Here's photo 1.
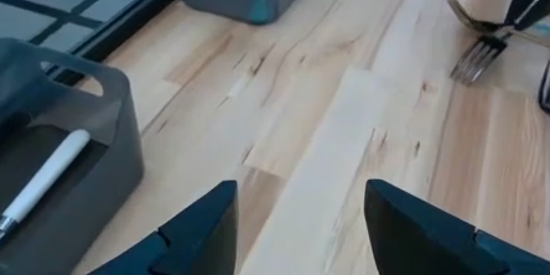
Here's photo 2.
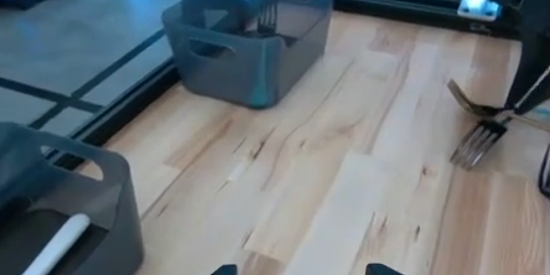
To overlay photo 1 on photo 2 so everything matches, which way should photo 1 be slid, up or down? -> Down.
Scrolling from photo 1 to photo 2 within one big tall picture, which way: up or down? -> Up.
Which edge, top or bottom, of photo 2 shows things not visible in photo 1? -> Top.
